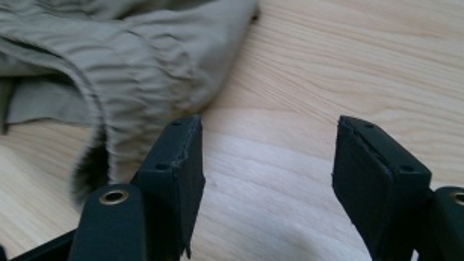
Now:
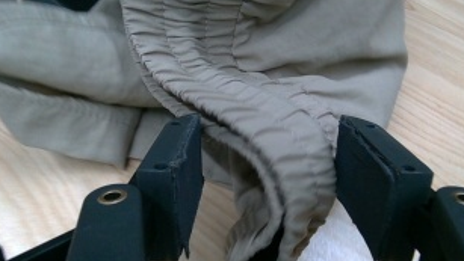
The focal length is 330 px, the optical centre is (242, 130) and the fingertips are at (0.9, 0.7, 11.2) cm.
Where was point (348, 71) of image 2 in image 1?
[198, 3]
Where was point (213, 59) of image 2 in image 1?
[63, 16]
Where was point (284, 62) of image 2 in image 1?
[131, 4]
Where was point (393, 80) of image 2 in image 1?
[247, 6]
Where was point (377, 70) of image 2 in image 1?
out of view
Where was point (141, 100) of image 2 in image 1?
[4, 70]
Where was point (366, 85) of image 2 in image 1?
[216, 11]
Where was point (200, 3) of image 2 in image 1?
out of view
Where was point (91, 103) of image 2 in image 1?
out of view
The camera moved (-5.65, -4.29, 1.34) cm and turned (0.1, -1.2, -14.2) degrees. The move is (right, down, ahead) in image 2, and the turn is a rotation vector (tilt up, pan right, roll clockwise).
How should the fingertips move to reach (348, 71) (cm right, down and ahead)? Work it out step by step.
Match in image 1: (198, 3)
Lens distortion: small
Corrected for the turn = (198, 3) rotated by (-0.1, 1.2, 14.2) degrees = (237, -2)
Parallax in x = 237 - 348 = -111 px
Pixels from centre = 237 - 242 = -5 px
Depth = (focal length × move right - pixels from centre × move ahead) / parallax = (330 × (-5.65) - (-5) × 1.34) / (-111) = (-1864.5 - (-6.7)) / (-111) = -1857.8 / (-111) = 16.7 cm
Right of the camera = (x - centre x) × depth / focal length = (348 - 242) × 16.7 / 330 = 5.4 cm
Down from the camera = (y - centre y) × depth / focal length = (71 - 130) × 16.7 / 330 = -3.0 cm
Offset = (right, down, depth) - fingertips = (5.4, -3.0, 16.7) - (0.9, 0.7, 11.2) = (4.5, -3.7, 5.5) cm
Is that point where the fingertips would close? no
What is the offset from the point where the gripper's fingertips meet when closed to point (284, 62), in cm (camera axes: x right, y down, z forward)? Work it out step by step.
Match in image 1: (131, 4)
Lens distortion: small
Corrected for the turn = (131, 4) rotated by (-0.1, 1.2, 14.2) degrees = (173, -17)
Parallax in x = 173 - 284 = -111 px
Pixels from centre = 173 - 242 = -69 px
Depth = (focal length × move right - pixels from centre × move ahead) / parallax = (330 × (-5.65) - (-69) × 1.34) / (-111) = (-1864.5 - (-92.46)) / (-111) = -1772.04 / (-111) = 16.0 cm
Right of the camera = (x - centre x) × depth / focal length = (284 - 242) × 16.0 / 330 = 2.0 cm
Down from the camera = (y - centre y) × depth / focal length = (62 - 130) × 16.0 / 330 = -3.3 cm
Offset = (right, down, depth) - fingertips = (2.0, -3.3, 16.0) - (0.9, 0.7, 11.2) = (1.1, -4.0, 4.8) cm
Is that point where the fingertips would close? no
